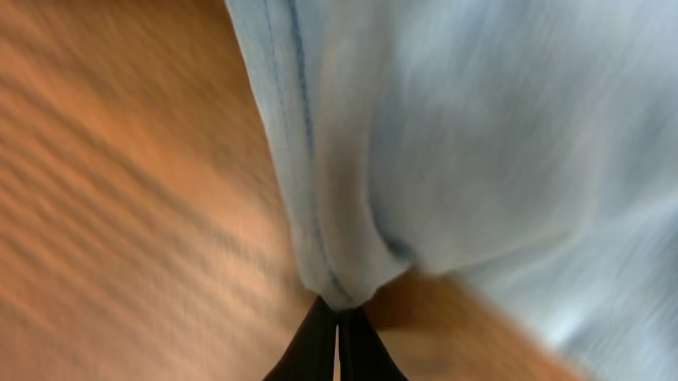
If I'm looking through this camera, how far away is the spot at pixel x=549, y=144? (in centimeters) Leave out the unit. Answer: 8.4
Where along the depth axis is the spot at pixel x=95, y=97, counting from the camera? (in centimeters) Leave out the unit. Answer: 9.1
How much is the distance from the spot at pixel x=356, y=93 to the spot at pixel x=546, y=292? (in centimeters) Leave out the unit. Answer: 7.3
Where along the depth axis is the spot at pixel x=448, y=96, counting from the camera? (in centimeters) Leave out the unit. Answer: 8.4
Give me the depth of the spot at pixel x=546, y=292. (in centimeters) Leave out the unit. Answer: 9.1
What is the distance between the camera and the spot at pixel x=356, y=93? (in centimeters) Leave out the unit. Answer: 8.4
Where along the depth axis is the spot at pixel x=414, y=118, counting from the camera? (in centimeters) Leave out the unit. Answer: 8.6
Checking: how far is the spot at pixel x=609, y=116 from my camera right now? (in centimeters) Leave out the unit. Answer: 8.2
